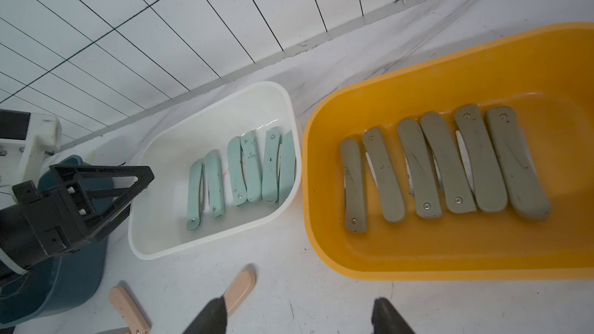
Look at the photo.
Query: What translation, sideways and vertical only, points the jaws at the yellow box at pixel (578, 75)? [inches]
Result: 8.9 inches right, then 2.4 inches up
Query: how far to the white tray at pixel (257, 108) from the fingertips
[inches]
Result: 10.9 inches
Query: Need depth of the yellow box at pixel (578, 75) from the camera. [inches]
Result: 8.0 inches
